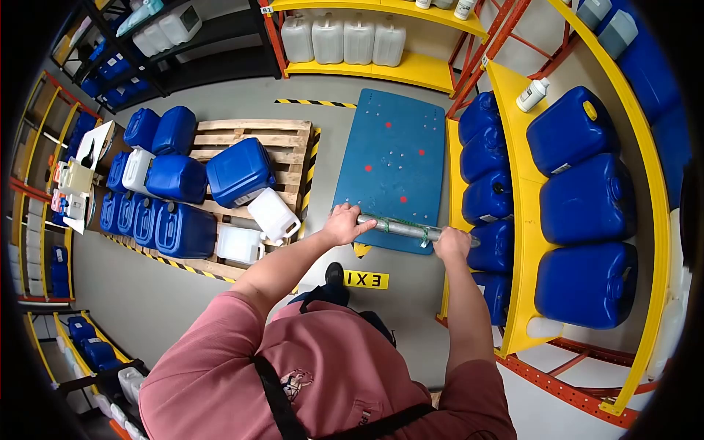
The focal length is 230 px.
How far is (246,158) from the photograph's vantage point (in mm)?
1132

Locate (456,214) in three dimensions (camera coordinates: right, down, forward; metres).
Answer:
(0.672, -0.010, 1.389)

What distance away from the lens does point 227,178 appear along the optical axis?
1.098 metres

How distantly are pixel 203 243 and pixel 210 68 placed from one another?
206.8cm

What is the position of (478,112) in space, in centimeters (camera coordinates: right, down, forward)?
(78.2, -65.5, 116.9)

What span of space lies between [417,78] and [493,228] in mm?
1379

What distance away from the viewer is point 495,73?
816mm

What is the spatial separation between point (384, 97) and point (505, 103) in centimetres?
90.8

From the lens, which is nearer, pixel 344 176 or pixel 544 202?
pixel 544 202

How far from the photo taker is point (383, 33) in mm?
1257

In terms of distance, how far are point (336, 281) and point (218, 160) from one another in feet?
3.381

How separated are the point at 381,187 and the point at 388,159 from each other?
0.196m

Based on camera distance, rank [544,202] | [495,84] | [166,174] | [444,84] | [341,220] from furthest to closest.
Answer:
[444,84], [166,174], [495,84], [544,202], [341,220]

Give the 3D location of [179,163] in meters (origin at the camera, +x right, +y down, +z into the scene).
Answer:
(-1.138, -0.341, 1.110)

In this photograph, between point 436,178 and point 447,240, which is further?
point 436,178

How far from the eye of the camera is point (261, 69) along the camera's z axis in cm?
166.6

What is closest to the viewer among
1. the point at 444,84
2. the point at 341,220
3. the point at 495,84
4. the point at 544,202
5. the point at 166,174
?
the point at 341,220

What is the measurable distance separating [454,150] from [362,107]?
72.4cm

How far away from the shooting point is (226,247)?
1159 millimetres

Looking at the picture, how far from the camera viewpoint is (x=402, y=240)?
133.7 centimetres

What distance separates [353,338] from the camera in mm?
325

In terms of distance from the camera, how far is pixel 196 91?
178.8 cm
